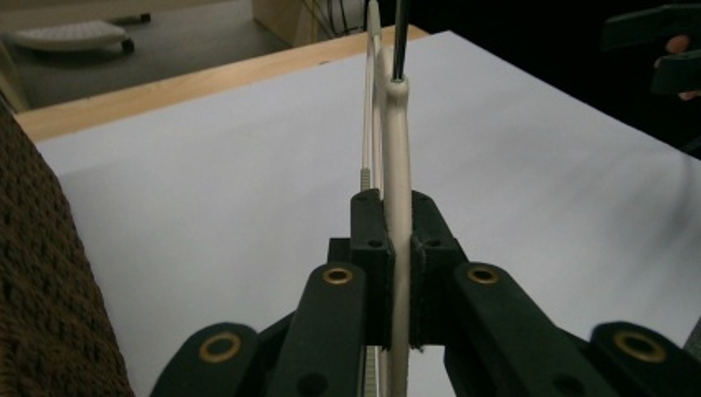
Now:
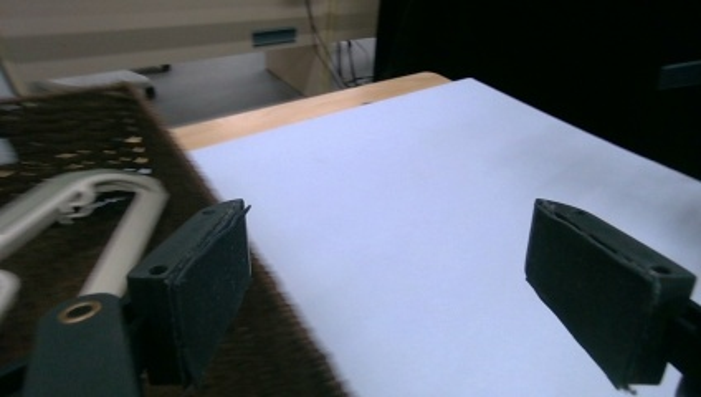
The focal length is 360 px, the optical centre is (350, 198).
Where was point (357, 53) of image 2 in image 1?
[349, 0]
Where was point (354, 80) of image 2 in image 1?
[347, 30]
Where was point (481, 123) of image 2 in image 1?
[451, 85]
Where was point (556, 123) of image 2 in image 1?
[539, 84]
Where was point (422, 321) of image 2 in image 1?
hidden
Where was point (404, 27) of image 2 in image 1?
out of view
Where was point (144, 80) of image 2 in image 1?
[119, 32]
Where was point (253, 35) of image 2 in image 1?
out of view
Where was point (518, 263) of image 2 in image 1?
hidden
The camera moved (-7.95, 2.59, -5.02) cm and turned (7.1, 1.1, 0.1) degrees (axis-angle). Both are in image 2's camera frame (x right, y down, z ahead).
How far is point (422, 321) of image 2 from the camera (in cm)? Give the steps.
In image 1: hidden, so can't triangulate
Estimated depth ~ 29.2 cm
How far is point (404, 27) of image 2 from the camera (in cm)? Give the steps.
In image 1: out of view, so can't triangulate
Estimated depth ~ 138.9 cm
